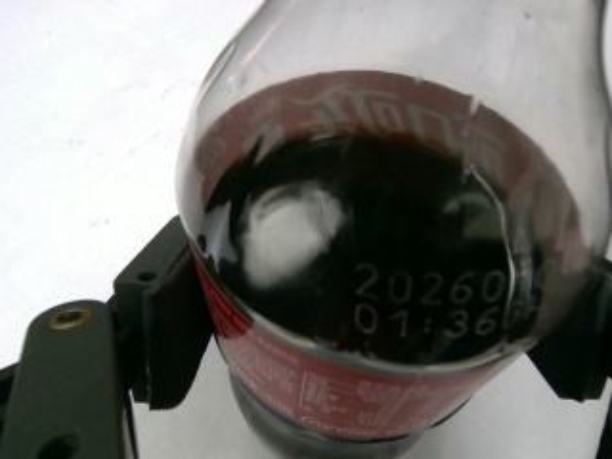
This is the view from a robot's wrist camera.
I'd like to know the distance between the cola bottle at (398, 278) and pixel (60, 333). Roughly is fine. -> Just about 5 centimetres.
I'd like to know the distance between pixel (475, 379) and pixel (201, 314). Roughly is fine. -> Just about 6 centimetres.
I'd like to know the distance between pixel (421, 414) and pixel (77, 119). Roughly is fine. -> Just about 24 centimetres.
